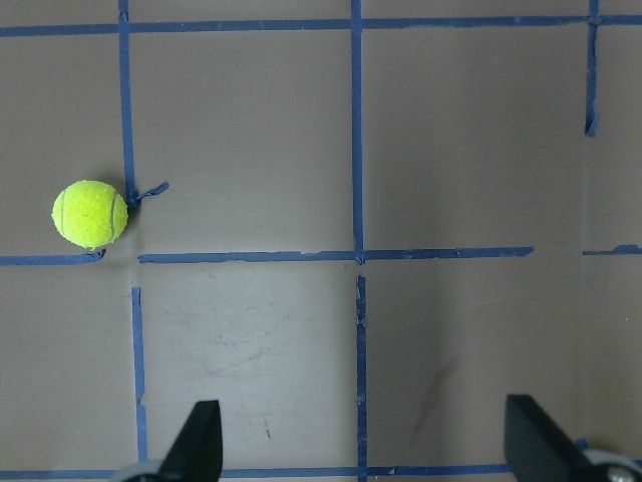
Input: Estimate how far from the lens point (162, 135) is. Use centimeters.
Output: 48.5cm.
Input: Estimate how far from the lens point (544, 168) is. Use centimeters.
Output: 48.7cm.
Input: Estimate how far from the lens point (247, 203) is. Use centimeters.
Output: 49.0cm.
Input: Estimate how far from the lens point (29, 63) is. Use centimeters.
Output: 47.9cm.
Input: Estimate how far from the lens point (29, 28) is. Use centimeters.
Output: 47.6cm.
